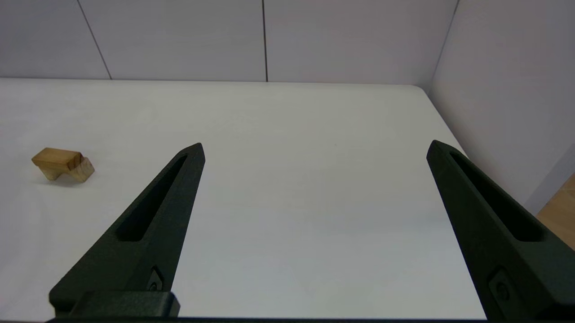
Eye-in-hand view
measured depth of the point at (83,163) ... 42 centimetres
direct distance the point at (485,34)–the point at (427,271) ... 40 centimetres
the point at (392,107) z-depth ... 61 centimetres
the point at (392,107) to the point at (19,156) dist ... 68 centimetres
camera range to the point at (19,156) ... 47 centimetres
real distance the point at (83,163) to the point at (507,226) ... 50 centimetres
